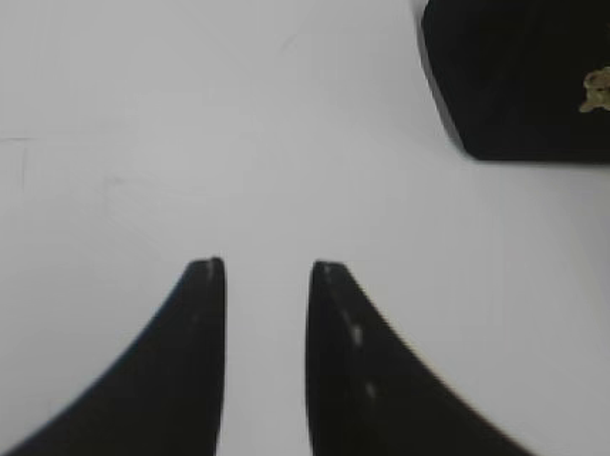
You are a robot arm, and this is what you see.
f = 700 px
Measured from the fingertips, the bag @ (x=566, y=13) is 27.7 centimetres away.
